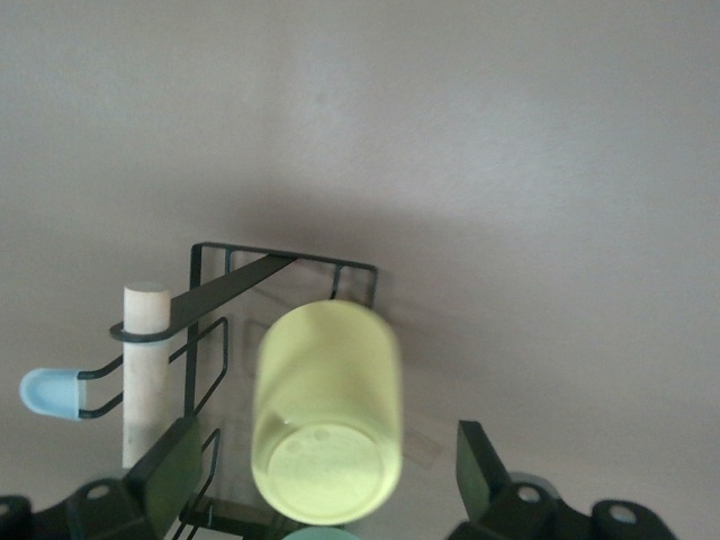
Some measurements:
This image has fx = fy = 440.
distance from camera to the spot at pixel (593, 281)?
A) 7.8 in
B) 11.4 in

B

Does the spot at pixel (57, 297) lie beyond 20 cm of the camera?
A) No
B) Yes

B

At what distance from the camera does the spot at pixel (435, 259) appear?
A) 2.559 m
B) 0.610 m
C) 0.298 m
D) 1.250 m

C

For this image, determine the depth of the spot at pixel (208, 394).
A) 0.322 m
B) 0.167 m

A

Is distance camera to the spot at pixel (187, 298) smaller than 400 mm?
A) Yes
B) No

A

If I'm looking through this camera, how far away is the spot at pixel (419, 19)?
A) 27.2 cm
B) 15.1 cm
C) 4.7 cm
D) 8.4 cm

A

